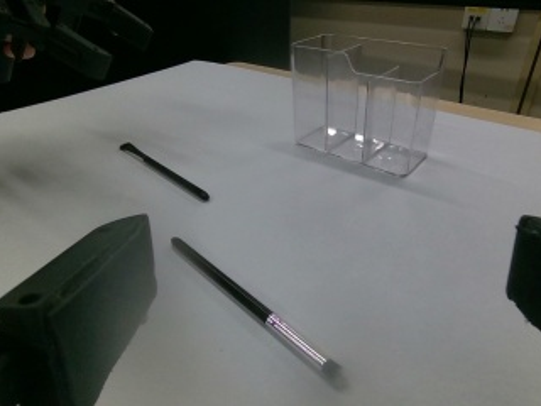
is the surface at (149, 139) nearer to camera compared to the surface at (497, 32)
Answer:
yes
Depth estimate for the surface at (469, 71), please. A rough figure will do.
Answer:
133 centimeters from the camera.
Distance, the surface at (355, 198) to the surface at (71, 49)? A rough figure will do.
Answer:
Straight line: 24 centimeters.
